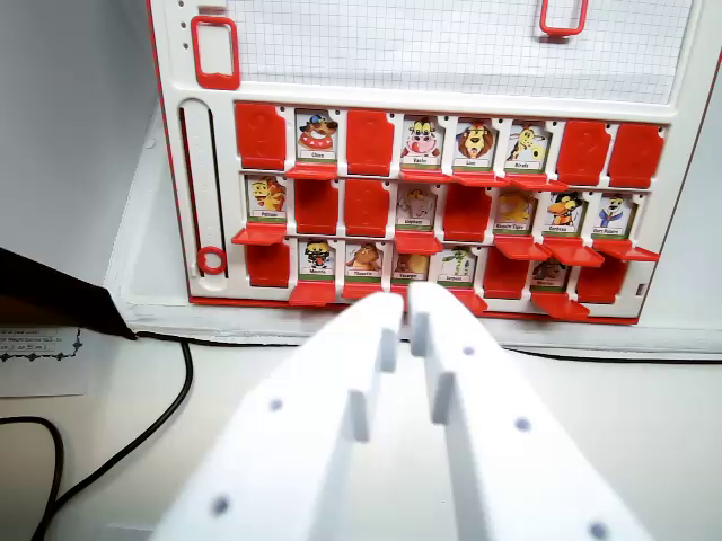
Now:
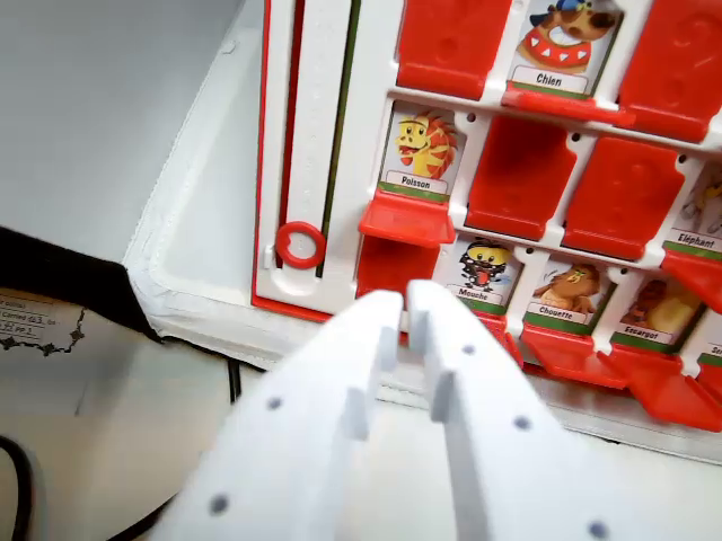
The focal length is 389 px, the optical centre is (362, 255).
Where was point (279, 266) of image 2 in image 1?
[202, 275]
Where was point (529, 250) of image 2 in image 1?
[335, 241]
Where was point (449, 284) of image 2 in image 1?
[303, 268]
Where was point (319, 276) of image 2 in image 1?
[227, 276]
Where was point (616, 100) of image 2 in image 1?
[346, 162]
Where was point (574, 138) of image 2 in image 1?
[335, 181]
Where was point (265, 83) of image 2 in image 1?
[174, 176]
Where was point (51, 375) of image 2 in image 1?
[64, 372]
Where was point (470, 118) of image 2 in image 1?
[284, 178]
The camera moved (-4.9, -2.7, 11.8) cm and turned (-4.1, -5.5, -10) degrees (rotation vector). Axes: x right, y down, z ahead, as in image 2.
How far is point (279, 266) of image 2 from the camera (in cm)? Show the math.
In image 1: (202, 275)
Lens distortion: small
With the camera's turn undone = (202, 275) rotated by (4.1, 5.5, 10) degrees = (245, 223)
Disparity in y = 223 - 266 = -43 px
Pixels from centre = 223 - 255 = -32 px
Depth = (focal length * move down - pixels from centre * move ahead) / disparity = (389 * (-2.7) - (-32) * 11.8) / (-43) = (-1050.3 - (-377.6)) / (-43) = -672.7 / (-43) = 15.6 cm
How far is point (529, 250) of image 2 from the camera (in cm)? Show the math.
In image 1: (335, 241)
Lens distortion: small
With the camera's turn undone = (335, 241) rotated by (4.1, 5.5, 10) degrees = (377, 212)
Disparity in x = 377 - 529 = -152 px
Pixels from centre = 377 - 362 = 15 px
Depth = (focal length * move right - pixels from centre * move ahead) / disparity = (389 * (-4.9) - 15 * 11.8) / (-152) = (-1906.1 - 177) / (-152) = -2083.1 / (-152) = 13.7 cm
